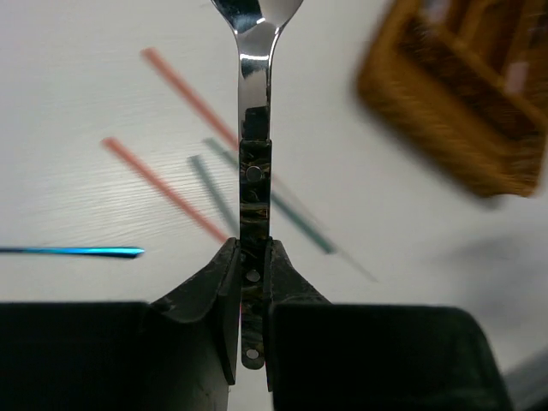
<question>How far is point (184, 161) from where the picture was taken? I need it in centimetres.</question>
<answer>34.8 cm</answer>
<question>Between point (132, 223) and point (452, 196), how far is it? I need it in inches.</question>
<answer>16.6 in</answer>
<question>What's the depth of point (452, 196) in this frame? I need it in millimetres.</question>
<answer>474 mm</answer>
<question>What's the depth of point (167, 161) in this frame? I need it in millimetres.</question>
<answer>342 mm</answer>
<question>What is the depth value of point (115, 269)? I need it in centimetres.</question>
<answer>31.1 cm</answer>
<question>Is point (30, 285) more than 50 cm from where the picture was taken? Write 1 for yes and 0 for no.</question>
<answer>0</answer>
